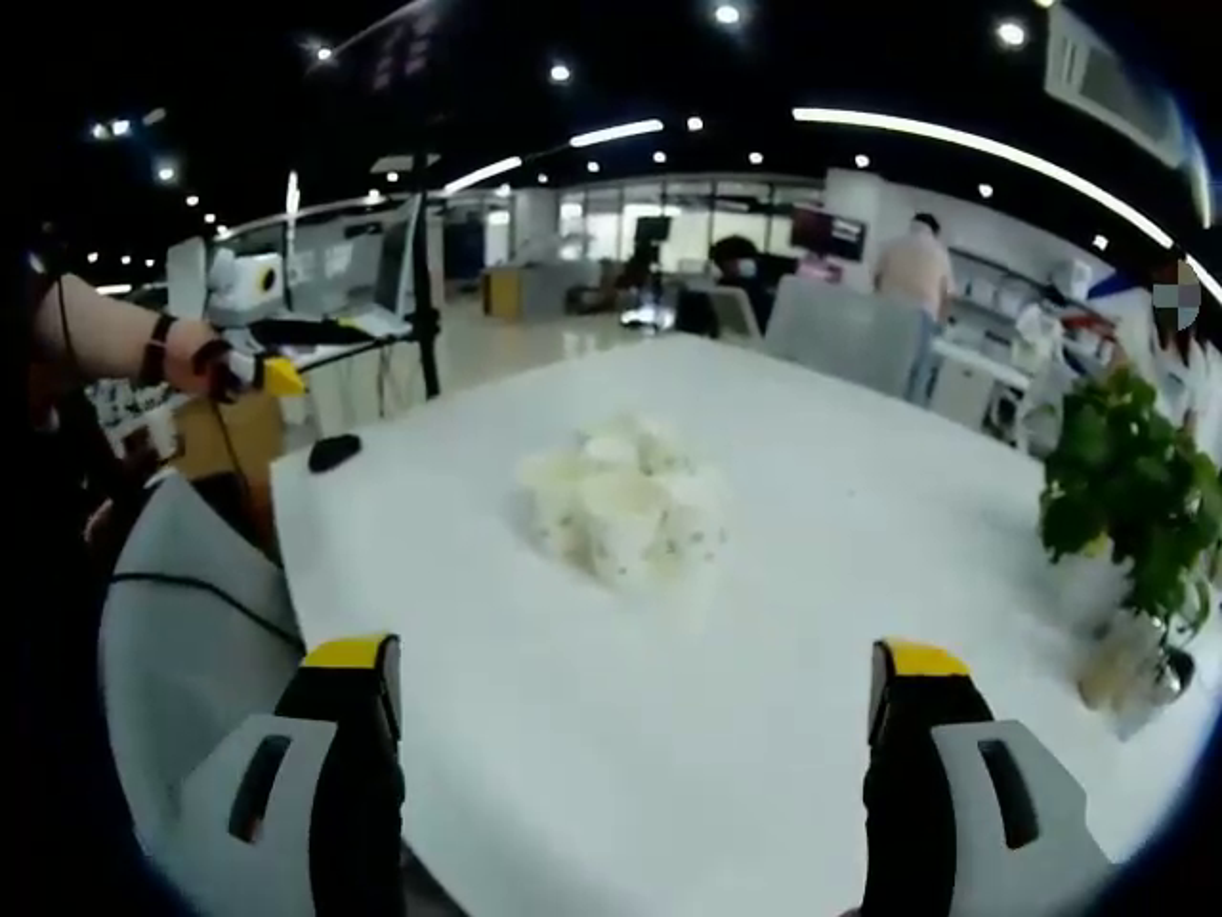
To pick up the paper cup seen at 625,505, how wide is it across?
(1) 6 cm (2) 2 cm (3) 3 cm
1
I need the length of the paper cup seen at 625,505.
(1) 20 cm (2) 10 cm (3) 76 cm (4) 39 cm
2
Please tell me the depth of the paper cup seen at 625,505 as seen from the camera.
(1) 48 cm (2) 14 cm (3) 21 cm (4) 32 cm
4
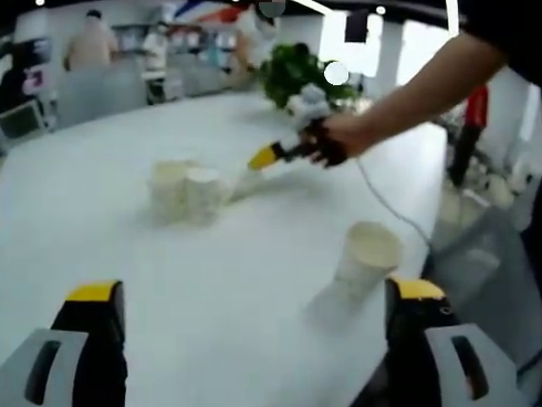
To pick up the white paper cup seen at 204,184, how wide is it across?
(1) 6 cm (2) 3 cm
1
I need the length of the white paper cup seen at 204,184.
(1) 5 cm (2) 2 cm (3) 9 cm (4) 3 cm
3
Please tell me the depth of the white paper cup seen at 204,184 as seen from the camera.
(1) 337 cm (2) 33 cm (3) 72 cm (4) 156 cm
2
